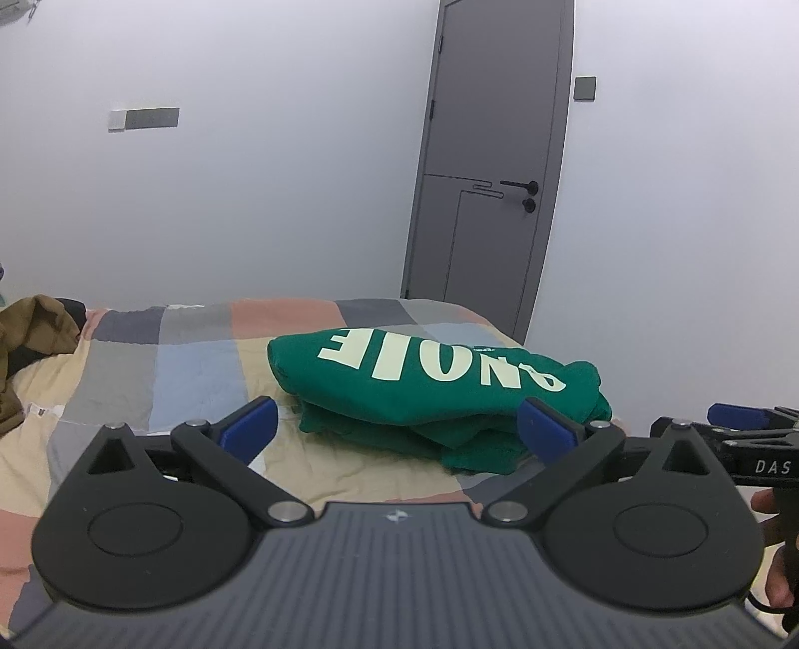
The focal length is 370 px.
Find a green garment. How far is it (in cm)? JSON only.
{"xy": [389, 391], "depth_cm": 46.9}
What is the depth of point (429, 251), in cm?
185.4
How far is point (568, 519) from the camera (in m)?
0.056
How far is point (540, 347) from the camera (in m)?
1.285
